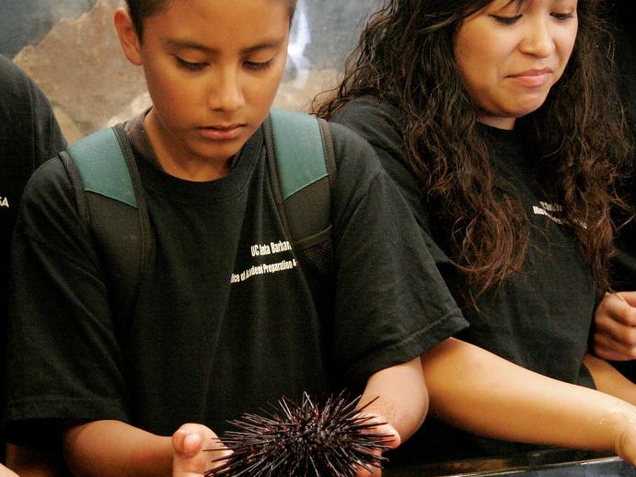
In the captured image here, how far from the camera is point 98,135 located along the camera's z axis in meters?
1.40

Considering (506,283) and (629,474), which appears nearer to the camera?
(629,474)

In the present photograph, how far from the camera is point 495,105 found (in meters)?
1.66

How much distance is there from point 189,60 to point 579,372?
2.62ft

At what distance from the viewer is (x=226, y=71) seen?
1.27 m

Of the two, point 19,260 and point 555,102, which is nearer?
point 19,260

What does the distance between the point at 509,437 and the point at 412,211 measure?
12.8 inches

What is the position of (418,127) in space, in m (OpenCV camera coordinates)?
(0.14, -0.16, 1.60)

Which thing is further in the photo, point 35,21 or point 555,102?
point 35,21

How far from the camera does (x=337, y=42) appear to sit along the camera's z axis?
2.78 meters

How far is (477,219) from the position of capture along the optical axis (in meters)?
1.56

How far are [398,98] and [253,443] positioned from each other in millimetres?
695

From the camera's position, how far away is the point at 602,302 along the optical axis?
176 centimetres

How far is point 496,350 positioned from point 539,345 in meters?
0.09

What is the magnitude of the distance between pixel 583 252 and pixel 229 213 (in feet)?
1.97

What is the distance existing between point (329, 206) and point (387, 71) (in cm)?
37

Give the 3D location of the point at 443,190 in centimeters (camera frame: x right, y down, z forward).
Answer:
(17, -7, 157)

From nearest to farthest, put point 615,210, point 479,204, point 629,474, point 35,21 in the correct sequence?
1. point 629,474
2. point 479,204
3. point 615,210
4. point 35,21

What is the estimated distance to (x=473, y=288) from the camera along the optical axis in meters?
1.54

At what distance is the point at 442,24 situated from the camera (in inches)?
64.4

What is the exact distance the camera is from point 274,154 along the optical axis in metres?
1.43

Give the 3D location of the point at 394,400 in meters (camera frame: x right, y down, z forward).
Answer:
(0.09, 0.19, 1.35)

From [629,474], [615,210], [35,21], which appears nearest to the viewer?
[629,474]
